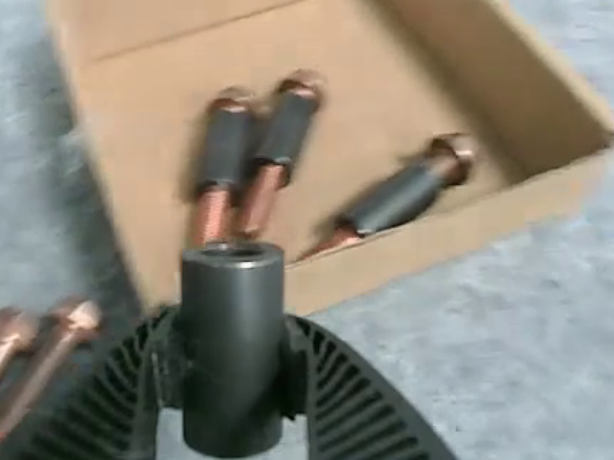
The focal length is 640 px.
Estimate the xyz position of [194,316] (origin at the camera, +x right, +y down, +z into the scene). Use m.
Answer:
(-0.018, 0.014, 0.101)

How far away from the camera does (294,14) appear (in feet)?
0.948

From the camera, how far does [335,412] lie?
3.80 inches

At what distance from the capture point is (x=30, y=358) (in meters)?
0.192

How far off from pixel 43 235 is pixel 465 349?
14.6cm

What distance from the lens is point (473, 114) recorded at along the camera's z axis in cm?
25.4

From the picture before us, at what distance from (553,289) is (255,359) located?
0.141 m

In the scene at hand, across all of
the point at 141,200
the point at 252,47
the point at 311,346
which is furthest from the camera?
the point at 252,47

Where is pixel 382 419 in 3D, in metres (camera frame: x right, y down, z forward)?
(0.011, 0.027, 0.094)

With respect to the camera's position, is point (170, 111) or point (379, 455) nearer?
point (379, 455)

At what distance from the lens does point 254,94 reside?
0.260 meters

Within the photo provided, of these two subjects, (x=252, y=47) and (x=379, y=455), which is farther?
(x=252, y=47)

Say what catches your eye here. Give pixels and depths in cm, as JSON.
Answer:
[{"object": "upright sleeve", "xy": [232, 291], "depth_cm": 9.8}]

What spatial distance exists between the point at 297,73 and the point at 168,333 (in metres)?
0.163

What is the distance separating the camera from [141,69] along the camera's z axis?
267 millimetres

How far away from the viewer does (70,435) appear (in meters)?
0.086

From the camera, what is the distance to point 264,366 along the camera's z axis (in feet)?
0.345
